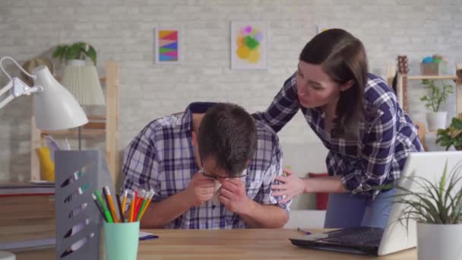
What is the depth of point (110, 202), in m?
2.304
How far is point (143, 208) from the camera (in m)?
2.373
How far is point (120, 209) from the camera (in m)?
2.365
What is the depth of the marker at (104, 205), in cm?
229.8
